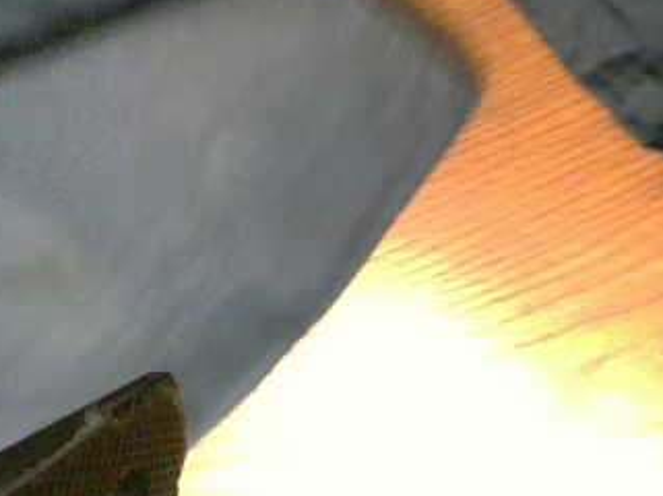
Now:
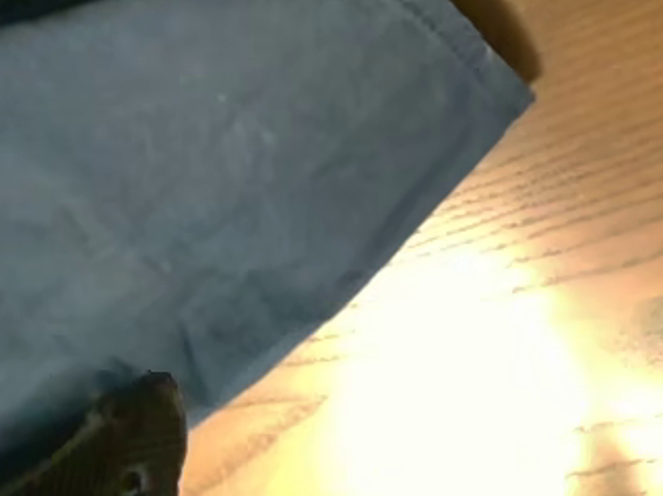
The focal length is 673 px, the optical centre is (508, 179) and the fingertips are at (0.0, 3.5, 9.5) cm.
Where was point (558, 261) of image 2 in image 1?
[482, 339]
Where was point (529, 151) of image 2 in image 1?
[446, 241]
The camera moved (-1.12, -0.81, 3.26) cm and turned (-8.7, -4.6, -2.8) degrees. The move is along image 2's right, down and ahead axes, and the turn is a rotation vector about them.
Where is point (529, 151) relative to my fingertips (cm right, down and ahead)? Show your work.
In image 1: (446, 241)
Lens distortion: small
Without the rotation = (446, 241) rotated by (8.7, 4.6, 2.8) degrees = (500, 137)
Disparity in x = 500 - 529 = -29 px
Pixels from centre = 500 - 508 = -8 px
Depth = (focal length × move right - pixels from centre × move ahead) / disparity = (673 × (-1.12) - (-8) × 3.26) / (-29) = (-753.76 - (-26.08)) / (-29) = -727.68 / (-29) = 25.1 cm
Right of the camera = (x - centre x) × depth / focal length = (529 - 508) × 25.1 / 673 = 0.8 cm
Down from the camera = (y - centre y) × depth / focal length = (151 - 179) × 25.1 / 673 = -1.0 cm
From the fingertips = (right, down, depth) - fingertips = (0.8, -1.0, 25.1) - (0.0, 3.5, 9.5) = (0.8, -4.5, 15.6) cm
If I closed now, would that point be between the fingertips? no
